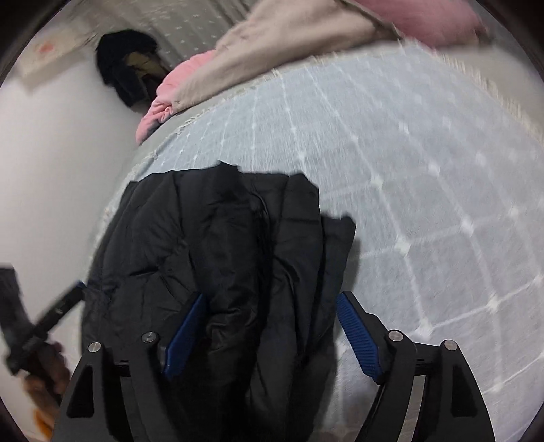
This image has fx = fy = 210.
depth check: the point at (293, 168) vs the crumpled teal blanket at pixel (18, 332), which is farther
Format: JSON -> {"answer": null}
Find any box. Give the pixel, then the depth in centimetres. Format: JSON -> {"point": null, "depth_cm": null}
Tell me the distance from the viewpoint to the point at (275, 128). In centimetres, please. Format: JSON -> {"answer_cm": 29.1}
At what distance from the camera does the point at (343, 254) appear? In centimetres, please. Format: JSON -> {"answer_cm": 13.5}
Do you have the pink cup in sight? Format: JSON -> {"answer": false}
